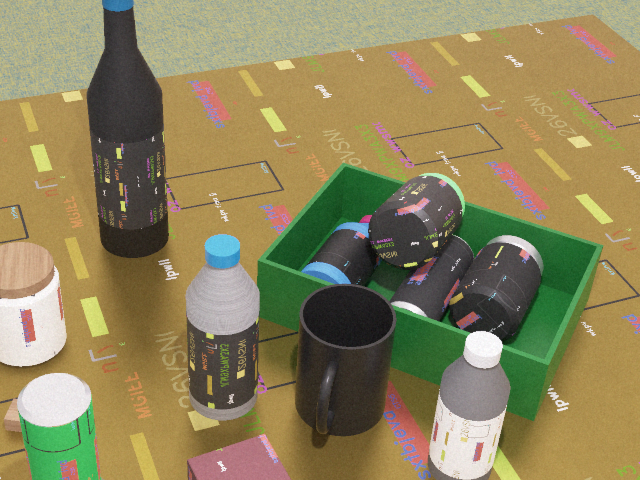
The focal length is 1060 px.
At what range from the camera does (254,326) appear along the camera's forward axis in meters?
0.935

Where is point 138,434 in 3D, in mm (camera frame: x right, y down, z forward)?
(-166, 178, 967)

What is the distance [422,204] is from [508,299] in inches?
4.94

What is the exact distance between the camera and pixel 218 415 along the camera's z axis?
98.1 centimetres

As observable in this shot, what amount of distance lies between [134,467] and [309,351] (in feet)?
0.611

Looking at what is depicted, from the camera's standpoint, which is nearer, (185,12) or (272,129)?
(272,129)

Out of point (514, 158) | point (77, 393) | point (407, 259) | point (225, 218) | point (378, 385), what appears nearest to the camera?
point (77, 393)

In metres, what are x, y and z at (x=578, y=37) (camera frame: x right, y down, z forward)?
(0.398, -0.312, 1.632)

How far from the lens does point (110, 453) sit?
3.109ft

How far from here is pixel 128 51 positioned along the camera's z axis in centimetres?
103.3

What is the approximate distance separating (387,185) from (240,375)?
0.324 meters

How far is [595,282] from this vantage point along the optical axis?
1171mm

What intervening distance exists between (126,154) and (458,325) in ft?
1.246

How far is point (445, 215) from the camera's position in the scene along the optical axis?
3.477 ft

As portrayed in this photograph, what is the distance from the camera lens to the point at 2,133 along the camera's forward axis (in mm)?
1341

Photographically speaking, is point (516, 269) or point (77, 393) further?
point (516, 269)

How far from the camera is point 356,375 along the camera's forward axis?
929mm
